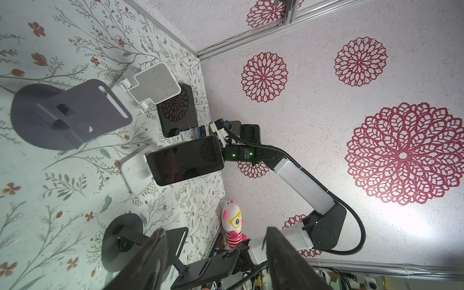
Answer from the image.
Sideways move to line up with the dark phone @ <191, 159>, please. Measure in cm.
5.1 centimetres left, roughly.
What's the approach distance from the fingertips to the dark phone @ <191, 159> (cm)?
21.5 centimetres.
